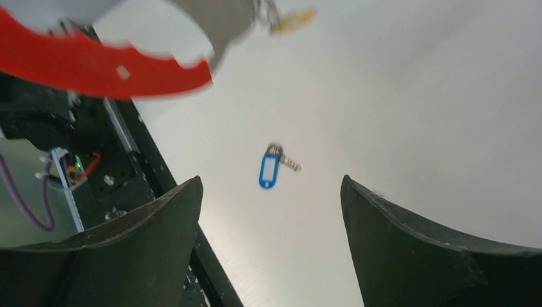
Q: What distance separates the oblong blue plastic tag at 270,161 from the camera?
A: around 0.38 m
